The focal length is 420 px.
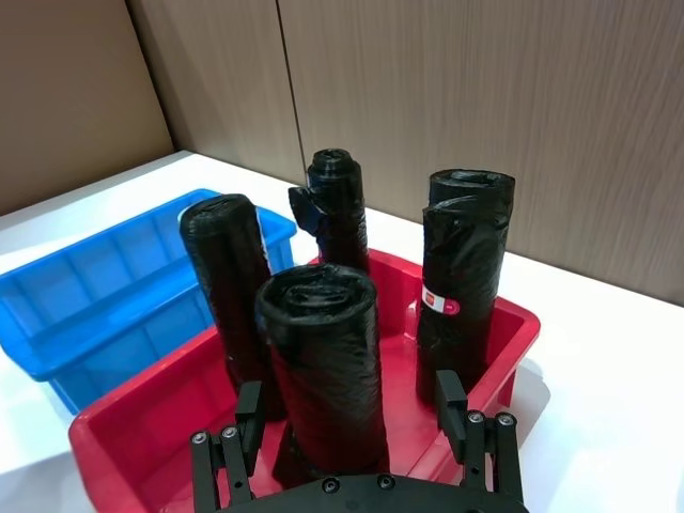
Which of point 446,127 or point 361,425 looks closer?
point 361,425

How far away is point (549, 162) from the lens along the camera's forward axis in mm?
379

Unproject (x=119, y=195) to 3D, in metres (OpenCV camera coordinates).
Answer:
(-0.373, -0.105, 0.706)

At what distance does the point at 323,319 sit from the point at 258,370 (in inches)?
5.53

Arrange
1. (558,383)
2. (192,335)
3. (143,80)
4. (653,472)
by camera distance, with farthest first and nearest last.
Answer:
(143,80), (192,335), (558,383), (653,472)

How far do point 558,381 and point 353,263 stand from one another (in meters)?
0.177

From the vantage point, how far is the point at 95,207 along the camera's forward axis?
67.3 centimetres

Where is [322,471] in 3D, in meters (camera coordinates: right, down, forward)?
(-0.009, 0.104, 0.203)

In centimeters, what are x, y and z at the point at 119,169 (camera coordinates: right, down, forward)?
(-42.6, -16.9, 80.6)

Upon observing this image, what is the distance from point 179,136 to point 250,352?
0.716 meters

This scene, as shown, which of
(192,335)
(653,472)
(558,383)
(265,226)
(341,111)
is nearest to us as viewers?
(653,472)

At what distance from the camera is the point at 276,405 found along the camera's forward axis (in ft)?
0.957

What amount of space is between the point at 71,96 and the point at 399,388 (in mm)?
745

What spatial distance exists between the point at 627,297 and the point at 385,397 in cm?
24.6

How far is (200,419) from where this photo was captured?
0.975 feet

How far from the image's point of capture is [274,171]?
686 millimetres

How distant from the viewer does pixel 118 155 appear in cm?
79.8

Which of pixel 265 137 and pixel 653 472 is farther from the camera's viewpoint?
pixel 265 137

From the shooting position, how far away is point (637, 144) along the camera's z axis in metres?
0.326

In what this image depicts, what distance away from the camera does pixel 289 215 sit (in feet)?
1.904

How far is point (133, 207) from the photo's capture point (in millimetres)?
658
